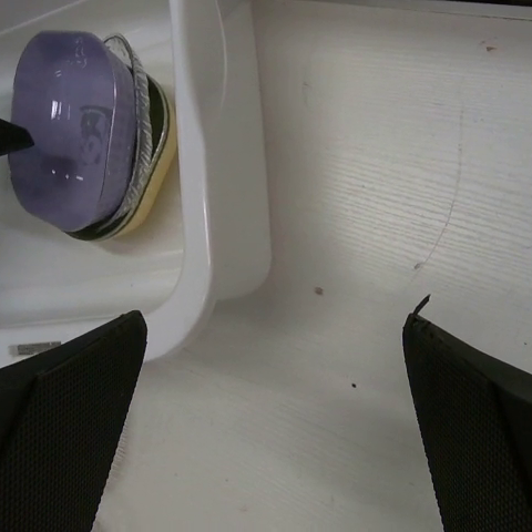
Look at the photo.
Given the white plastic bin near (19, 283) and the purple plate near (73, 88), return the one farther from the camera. The white plastic bin
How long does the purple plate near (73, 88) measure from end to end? 14.0 cm
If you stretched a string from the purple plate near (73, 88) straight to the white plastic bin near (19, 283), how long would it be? 22.0 cm
